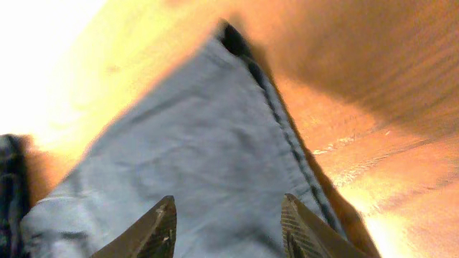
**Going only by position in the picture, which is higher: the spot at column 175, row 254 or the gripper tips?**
The gripper tips

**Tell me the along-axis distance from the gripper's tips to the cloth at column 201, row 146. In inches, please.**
4.8 inches

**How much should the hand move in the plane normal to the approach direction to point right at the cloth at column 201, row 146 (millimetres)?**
Left 25 millimetres / down 37 millimetres

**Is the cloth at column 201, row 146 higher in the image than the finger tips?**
Yes

